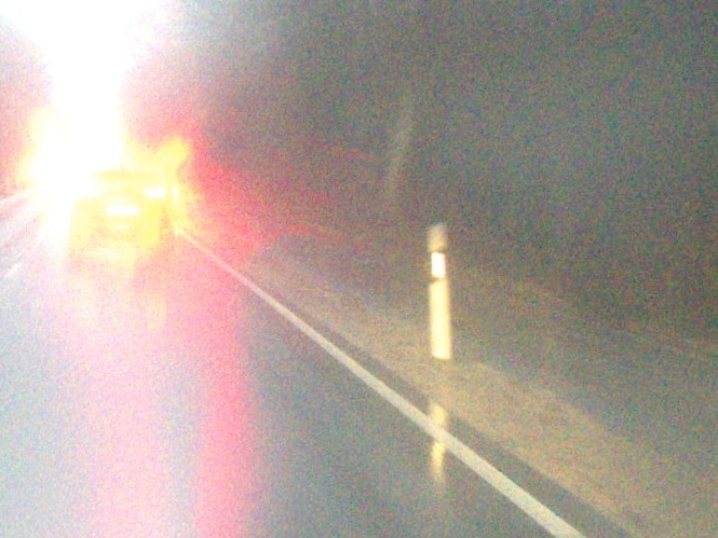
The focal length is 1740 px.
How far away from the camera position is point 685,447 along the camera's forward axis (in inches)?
402

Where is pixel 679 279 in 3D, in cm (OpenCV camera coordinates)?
(440, 12, 2482)

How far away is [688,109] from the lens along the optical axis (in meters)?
33.9

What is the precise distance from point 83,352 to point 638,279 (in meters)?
9.29

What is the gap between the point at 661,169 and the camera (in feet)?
98.9

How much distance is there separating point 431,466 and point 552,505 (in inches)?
249

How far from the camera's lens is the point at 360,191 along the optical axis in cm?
1464

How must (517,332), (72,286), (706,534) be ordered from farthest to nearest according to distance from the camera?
1. (72,286)
2. (517,332)
3. (706,534)

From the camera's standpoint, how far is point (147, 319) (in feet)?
89.8

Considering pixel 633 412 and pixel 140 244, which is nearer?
pixel 633 412

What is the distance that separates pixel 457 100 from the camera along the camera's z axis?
3977 centimetres

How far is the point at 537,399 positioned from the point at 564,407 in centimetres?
20

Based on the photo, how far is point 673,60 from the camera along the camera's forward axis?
110 feet

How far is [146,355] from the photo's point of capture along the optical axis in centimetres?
2762

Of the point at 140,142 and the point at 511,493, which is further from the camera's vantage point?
the point at 140,142

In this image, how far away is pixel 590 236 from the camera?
30.6 metres

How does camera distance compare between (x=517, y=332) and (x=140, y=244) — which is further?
(x=140, y=244)

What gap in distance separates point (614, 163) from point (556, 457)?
2088cm

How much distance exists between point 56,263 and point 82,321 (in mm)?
978

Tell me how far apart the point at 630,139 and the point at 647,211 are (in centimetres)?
360

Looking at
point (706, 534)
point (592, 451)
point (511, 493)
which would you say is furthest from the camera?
point (592, 451)

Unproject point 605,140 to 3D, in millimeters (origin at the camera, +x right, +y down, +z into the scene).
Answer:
(4628, -2341, 33630)

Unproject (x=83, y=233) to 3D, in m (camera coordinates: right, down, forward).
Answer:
(-4.35, -0.53, 27.35)
